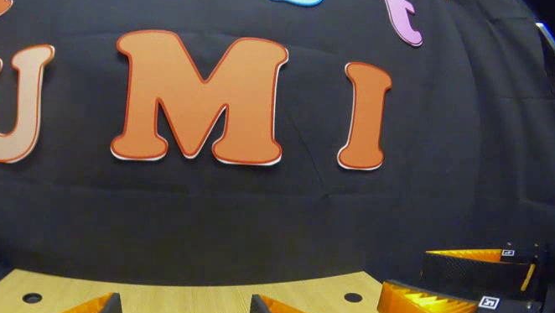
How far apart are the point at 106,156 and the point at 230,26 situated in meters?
0.462

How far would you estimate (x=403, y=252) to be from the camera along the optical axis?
34.29 inches

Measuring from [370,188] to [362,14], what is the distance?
59.6 centimetres

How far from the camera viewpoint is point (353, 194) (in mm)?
773

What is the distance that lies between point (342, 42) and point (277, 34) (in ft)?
0.640

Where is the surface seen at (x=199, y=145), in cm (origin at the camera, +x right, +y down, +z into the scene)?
(-17.2, -2.9, 58.4)

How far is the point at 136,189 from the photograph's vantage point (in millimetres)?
561

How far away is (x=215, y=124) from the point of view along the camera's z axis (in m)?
0.594

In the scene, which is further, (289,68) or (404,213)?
(404,213)

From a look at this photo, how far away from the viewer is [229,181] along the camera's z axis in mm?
639

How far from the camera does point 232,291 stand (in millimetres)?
691

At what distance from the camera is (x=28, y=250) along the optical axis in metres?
0.468

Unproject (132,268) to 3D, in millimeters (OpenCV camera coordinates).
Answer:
(-382, 350, 594)

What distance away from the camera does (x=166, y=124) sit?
21.90 inches

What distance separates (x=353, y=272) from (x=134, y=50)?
1.005 metres

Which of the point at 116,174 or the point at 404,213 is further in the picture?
the point at 404,213

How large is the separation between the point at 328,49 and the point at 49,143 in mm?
755

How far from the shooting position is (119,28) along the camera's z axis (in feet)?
1.579

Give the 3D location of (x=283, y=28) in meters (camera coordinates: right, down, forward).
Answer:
(0.041, -0.365, 0.620)

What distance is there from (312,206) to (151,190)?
1.415 feet

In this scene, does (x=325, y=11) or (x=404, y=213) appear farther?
(x=404, y=213)
